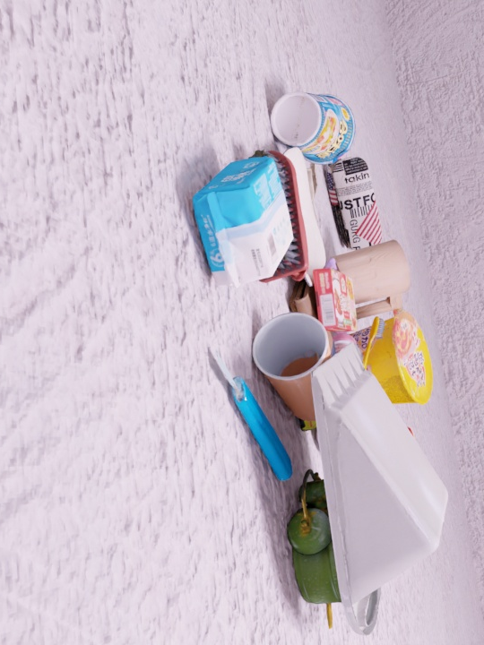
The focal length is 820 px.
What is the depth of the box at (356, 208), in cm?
140.7
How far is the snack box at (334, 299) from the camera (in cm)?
106.7
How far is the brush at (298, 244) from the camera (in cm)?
89.7
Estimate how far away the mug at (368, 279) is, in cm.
126.2
